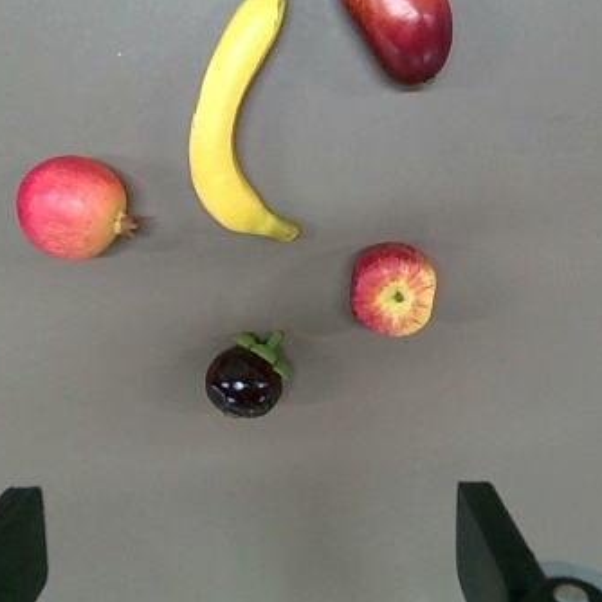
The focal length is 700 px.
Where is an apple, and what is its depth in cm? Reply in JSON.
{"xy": [395, 278], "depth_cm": 51.1}
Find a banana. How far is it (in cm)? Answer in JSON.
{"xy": [224, 191], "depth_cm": 52.2}
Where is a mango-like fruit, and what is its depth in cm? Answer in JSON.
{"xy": [395, 2], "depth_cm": 47.1}
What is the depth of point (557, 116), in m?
0.540
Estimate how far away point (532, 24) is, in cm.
52.4
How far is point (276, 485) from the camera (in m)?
0.621
